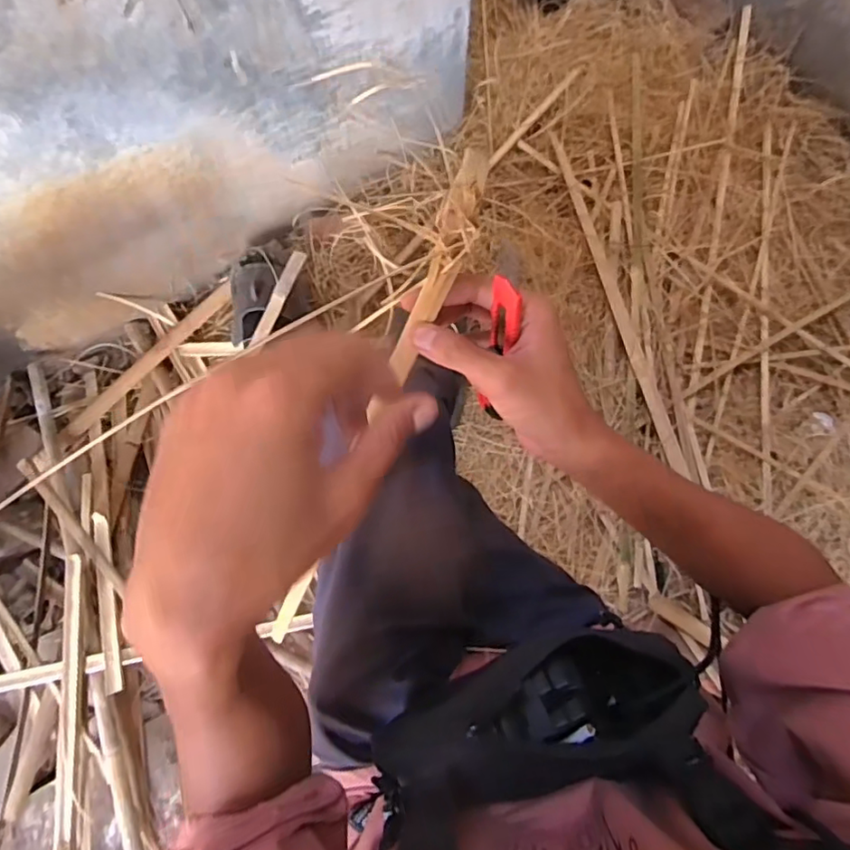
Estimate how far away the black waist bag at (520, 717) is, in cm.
41.6
